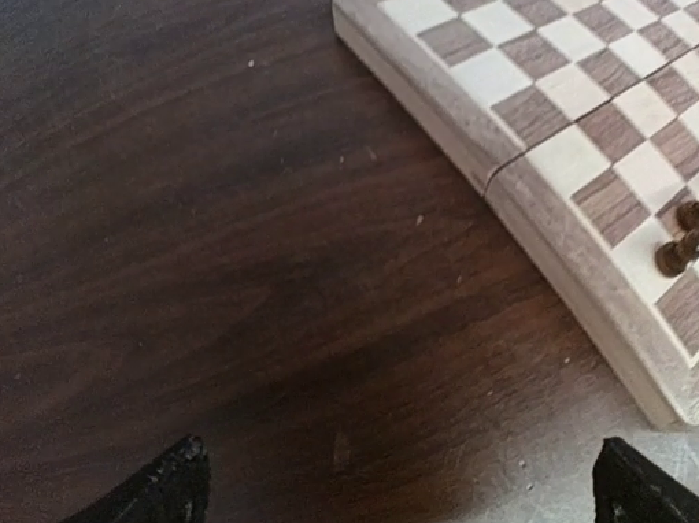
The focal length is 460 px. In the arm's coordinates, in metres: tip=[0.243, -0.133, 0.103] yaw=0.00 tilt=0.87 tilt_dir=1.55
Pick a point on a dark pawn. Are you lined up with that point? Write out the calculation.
Dark pawn: pixel (677, 255)
Spot straight below the gripper: (398, 454)
Gap right in the image ≈ 0.117 m
Gap up in the image ≈ 0.072 m
Image right, in the arm's axes = (cos(yaw), sin(yaw)) = (cos(0.00), sin(0.00)) = (1.000, 0.000)
Image up, in the arm's axes = (-sin(yaw), cos(yaw)) = (0.000, 1.000)
Move = gap right × image right + gap up × image up = 0.117 × (1.000, 0.000) + 0.072 × (0.000, 1.000) = (0.117, 0.072) m
Target = tip + move = (0.243, -0.133) + (0.117, 0.072) = (0.360, -0.061) m
Distance to move = √(0.117² + 0.072²) = 0.137 m
Lined up (within 0.02 m)? 0.137 ≥ 0.02, so no
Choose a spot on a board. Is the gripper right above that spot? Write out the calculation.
Board: pixel (583, 70)
Spot straight below the gripper: (398, 454)
Gap right in the image ≈ 0.098 m
Gap up in the image ≈ 0.181 m
Image right, in the arm's axes = (cos(yaw), sin(yaw)) = (cos(0.00), sin(0.00)) = (1.000, 0.000)
Image up, in the arm's axes = (-sin(yaw), cos(yaw)) = (0.000, 1.000)
Move = gap right × image right + gap up × image up = 0.098 × (1.000, 0.000) + 0.181 × (0.000, 1.000) = (0.098, 0.181) m
Target = tip + move = (0.243, -0.133) + (0.098, 0.181) = (0.341, 0.048) m
Distance to move = √(0.098² + 0.181²) = 0.206 m
Lined up (within 0.02 m)? 0.206 ≥ 0.02, so no
